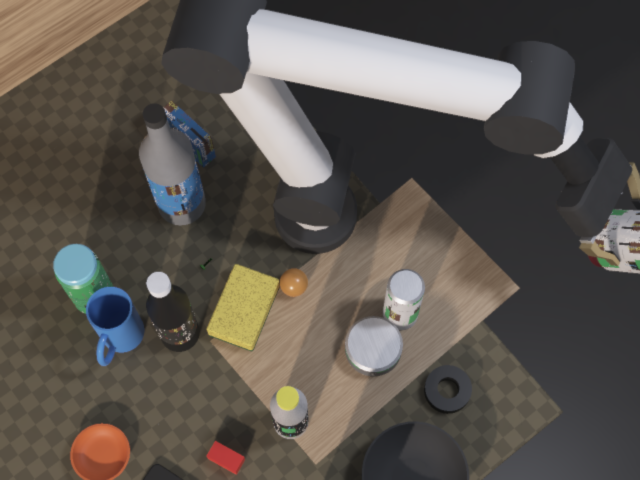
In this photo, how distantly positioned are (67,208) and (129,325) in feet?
0.888

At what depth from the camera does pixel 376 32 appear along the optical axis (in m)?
2.909

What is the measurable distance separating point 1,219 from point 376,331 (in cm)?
61.6

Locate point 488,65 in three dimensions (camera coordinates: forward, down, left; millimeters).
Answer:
(1338, -211, -204)

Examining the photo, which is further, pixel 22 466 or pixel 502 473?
pixel 502 473

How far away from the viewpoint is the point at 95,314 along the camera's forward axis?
5.283 ft

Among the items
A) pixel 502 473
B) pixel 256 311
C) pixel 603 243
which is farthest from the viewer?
pixel 502 473

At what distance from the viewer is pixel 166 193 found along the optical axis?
161.6cm

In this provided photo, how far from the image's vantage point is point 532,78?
1.340 m

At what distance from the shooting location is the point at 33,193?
1.751 meters

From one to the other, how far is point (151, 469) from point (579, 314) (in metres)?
1.356

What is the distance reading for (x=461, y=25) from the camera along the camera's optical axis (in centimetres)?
291.5

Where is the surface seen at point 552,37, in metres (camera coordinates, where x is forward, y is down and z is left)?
(2.900, -0.531, -0.610)

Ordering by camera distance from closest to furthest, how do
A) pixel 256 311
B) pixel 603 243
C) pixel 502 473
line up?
pixel 603 243 < pixel 256 311 < pixel 502 473

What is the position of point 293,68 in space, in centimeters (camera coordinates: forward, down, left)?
(128.0, -19.9, 3.1)

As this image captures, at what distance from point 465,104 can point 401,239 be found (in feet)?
1.375

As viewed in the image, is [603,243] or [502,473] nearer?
[603,243]

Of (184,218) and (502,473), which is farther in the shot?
(502,473)

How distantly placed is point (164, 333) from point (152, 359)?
99mm

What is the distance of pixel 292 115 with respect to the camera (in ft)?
4.650

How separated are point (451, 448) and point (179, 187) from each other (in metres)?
0.540

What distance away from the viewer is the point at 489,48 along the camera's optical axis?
2889mm

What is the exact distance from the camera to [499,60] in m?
1.391
